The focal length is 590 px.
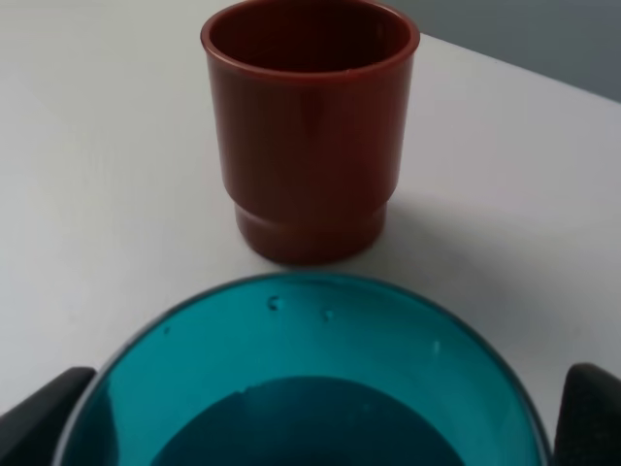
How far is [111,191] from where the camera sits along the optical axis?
0.935 ft

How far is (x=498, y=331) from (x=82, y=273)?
0.166 m

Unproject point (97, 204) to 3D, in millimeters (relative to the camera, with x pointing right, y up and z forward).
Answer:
(-100, 14, 278)

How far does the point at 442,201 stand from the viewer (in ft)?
0.904

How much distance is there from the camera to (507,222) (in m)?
0.264

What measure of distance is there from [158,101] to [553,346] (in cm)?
25.1

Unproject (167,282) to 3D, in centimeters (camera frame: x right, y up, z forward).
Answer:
(-5.9, -1.9, 24.0)

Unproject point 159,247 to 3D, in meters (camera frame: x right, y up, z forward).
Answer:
(-0.066, -0.006, 0.256)

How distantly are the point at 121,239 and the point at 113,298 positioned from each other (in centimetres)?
3.4

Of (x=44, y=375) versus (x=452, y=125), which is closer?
(x=44, y=375)

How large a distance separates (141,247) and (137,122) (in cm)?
10.3

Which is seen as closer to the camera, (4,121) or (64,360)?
(64,360)

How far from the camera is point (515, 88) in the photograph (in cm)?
35.3

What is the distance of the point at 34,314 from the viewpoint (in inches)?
9.01

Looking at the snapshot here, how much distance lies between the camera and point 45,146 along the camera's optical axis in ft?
1.034

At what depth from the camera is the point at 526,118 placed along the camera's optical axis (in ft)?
1.076

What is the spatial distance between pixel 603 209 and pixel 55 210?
0.250m

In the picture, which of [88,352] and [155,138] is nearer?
[88,352]

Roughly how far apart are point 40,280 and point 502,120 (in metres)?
0.245

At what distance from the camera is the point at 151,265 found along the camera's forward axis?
0.247 metres

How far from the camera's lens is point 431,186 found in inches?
11.18
